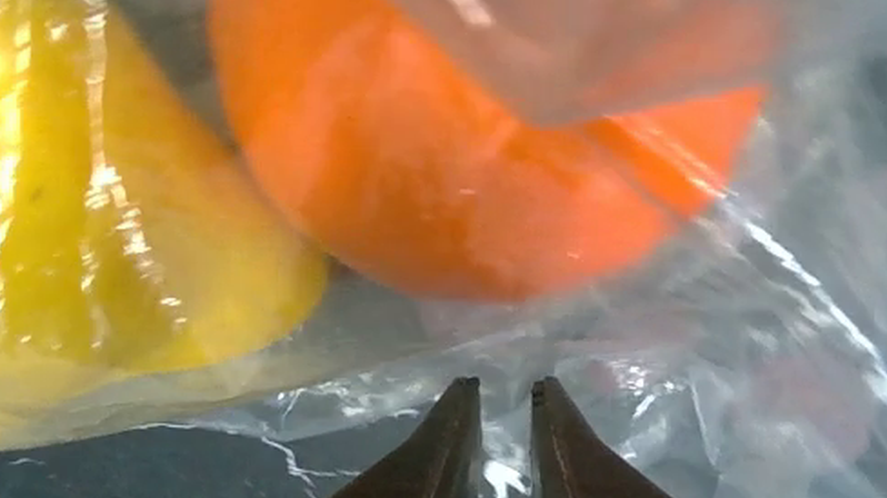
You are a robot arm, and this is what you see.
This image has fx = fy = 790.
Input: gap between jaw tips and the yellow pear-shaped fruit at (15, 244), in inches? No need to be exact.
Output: 3 in.
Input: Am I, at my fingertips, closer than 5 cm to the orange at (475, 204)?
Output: Yes.
